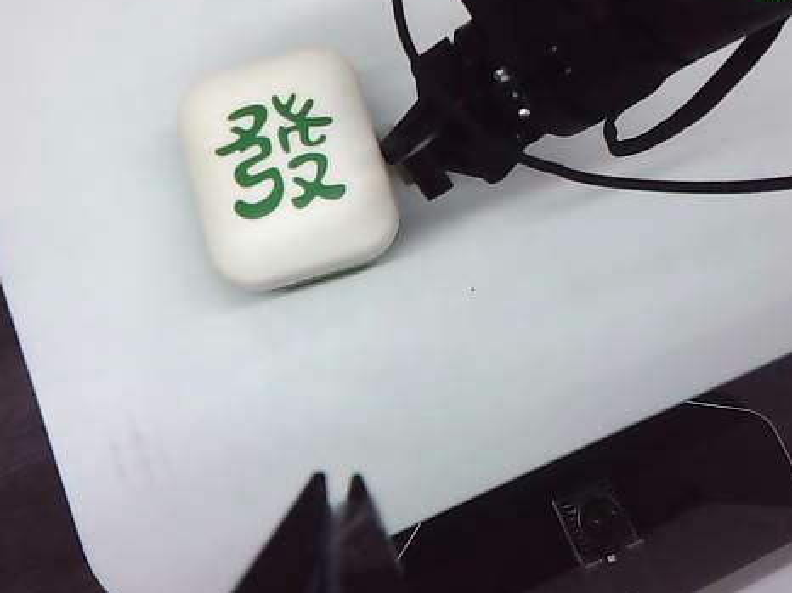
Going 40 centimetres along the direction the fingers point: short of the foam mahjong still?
No
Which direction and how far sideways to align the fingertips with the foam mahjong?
Left 4.5 centimetres
